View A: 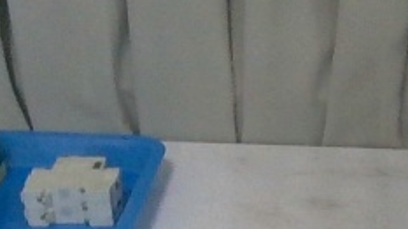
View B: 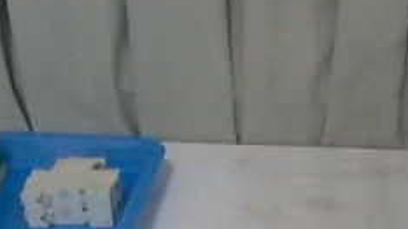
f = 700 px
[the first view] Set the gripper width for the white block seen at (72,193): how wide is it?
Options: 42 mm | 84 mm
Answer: 84 mm
